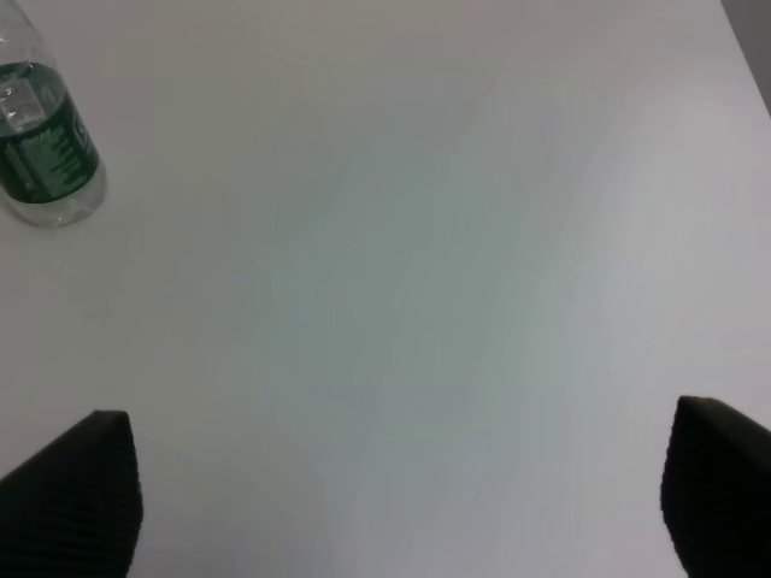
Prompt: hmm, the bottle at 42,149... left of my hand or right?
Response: Left

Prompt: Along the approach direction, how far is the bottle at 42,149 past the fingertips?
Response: ~246 mm

